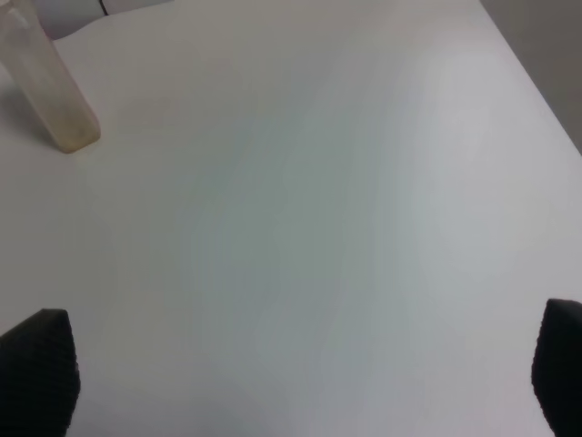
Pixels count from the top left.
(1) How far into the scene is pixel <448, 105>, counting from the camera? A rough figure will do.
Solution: 21 in
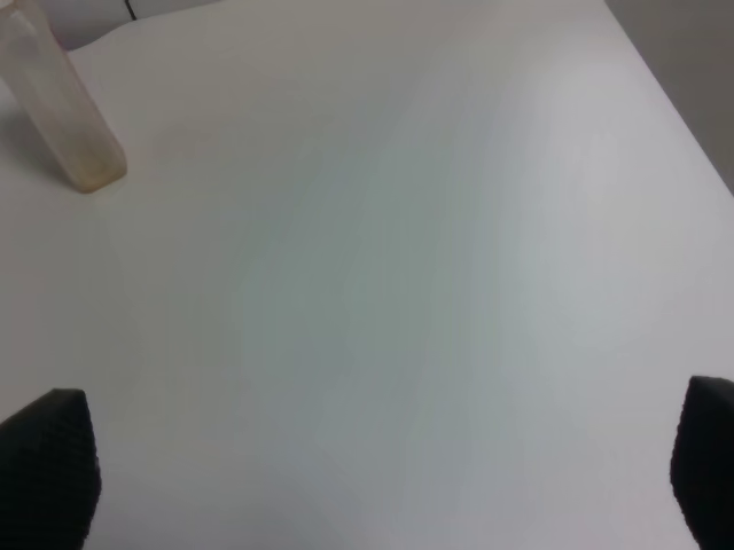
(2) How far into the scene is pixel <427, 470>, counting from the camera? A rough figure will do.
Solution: 14 in
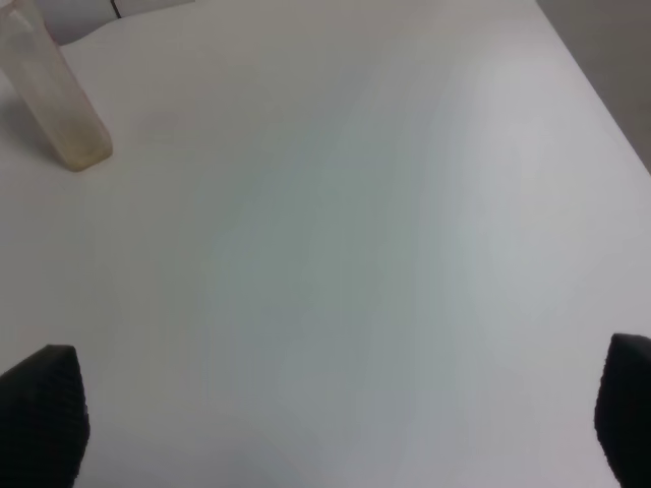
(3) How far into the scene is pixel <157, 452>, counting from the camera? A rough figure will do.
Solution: 14 in
